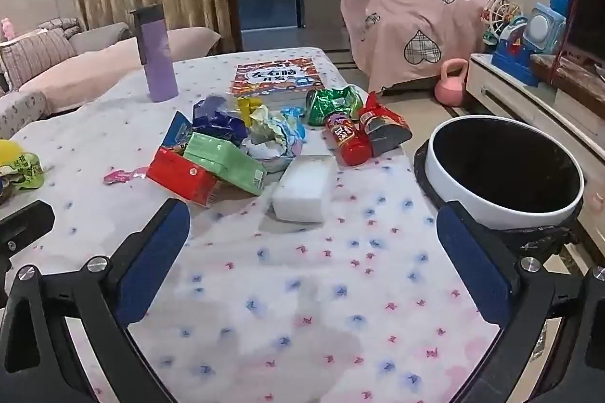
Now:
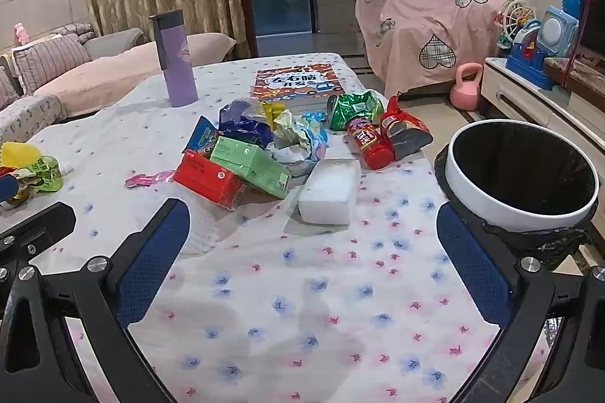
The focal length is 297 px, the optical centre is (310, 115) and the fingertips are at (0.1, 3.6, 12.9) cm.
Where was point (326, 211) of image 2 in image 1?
[300, 209]
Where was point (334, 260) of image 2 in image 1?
[308, 259]
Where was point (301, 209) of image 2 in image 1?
[275, 206]
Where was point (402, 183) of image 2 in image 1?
[379, 180]
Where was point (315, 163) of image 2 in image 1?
[290, 159]
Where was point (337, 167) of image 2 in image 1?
[312, 163]
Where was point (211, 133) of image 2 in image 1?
[187, 129]
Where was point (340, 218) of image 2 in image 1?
[314, 215]
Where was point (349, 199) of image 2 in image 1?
[323, 197]
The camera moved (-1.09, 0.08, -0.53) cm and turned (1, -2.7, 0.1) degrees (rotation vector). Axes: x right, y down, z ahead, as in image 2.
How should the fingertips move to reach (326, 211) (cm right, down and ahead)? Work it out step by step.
Same point in image 1: (300, 209)
Lens distortion: small
Without the rotation = (300, 209) rotated by (-1, 2.7, -0.1) degrees = (314, 215)
Shift in x = 314 − 326 = -12 px
Pixels from centre = 314 − 310 = 4 px
Depth = (focal length × move right − pixels from centre × move ahead) / shift = (297 × (-1.09) − 4 × (-0.53)) / (-12) = (-323.73 − (-2.12)) / (-12) = -321.61 / (-12) = 26.8 cm
Right of the camera ≈ 1.5 cm
Down from the camera ≈ 9.0 cm
From the fingertips = (right, down, depth) − fingertips = (1.5, 9.0, 26.8) − (0.1, 3.6, 12.9) = (1.4, 5.4, 13.9) cm
Between the fingers? no
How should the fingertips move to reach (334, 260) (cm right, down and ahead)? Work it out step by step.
Same point in image 1: (308, 259)
Lens distortion: too large to triangulate
Depth ≈ 23.1 cm
Right of the camera ≈ 2.0 cm
Down from the camera ≈ 12.3 cm
From the fingertips = (right, down, depth) − fingertips = (2.0, 12.3, 23.1) − (0.1, 3.6, 12.9) = (1.9, 8.7, 10.2) cm
Between the fingers? no
